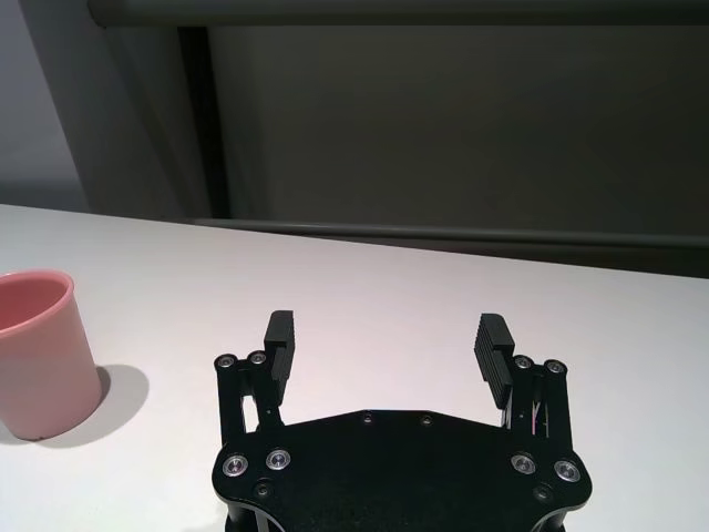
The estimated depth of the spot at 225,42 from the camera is 83.2 centimeters.
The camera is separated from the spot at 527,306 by 37.2 centimeters.
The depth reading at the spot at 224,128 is 92.0 centimeters.
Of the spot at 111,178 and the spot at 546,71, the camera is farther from the spot at 546,71.
